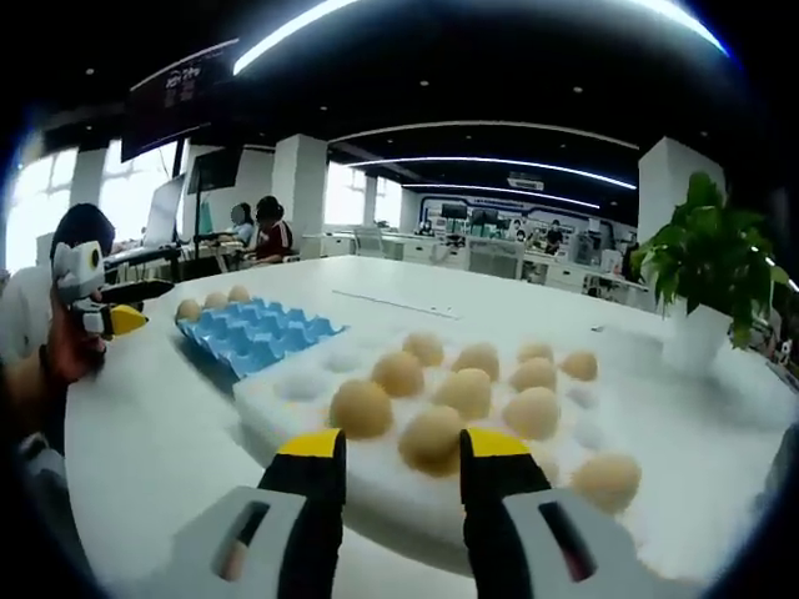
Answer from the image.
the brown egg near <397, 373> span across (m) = 0.037
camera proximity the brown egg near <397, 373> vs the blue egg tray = brown egg
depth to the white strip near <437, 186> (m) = 5.967
